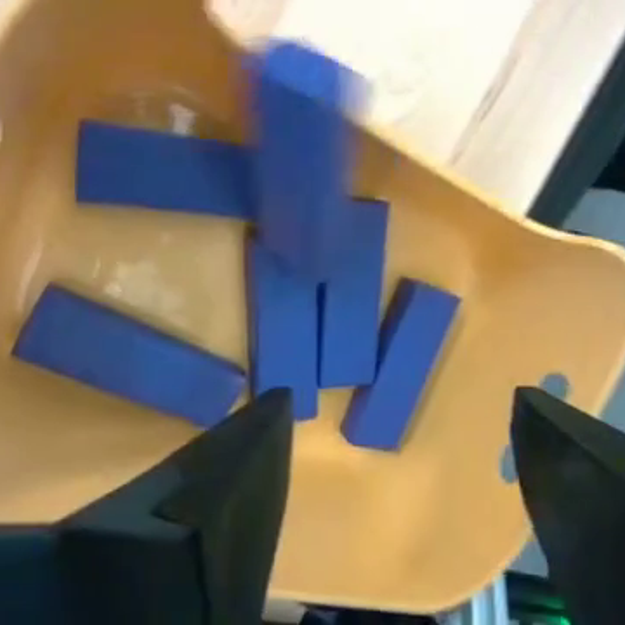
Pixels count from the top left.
The forward distance from the fingertips along the gripper's pointing direction to the blue-purple block @ (280,294) is 10.3 cm.
From the hand's current position, the blue block @ (80,339) is to the left.
Measured sideways from the fingers, the position of the blue-purple block @ (280,294) is 3.9 cm to the left.
Depth-wise, along the approach, the blue block @ (80,339) lies in front of the fingers by 7.4 cm.
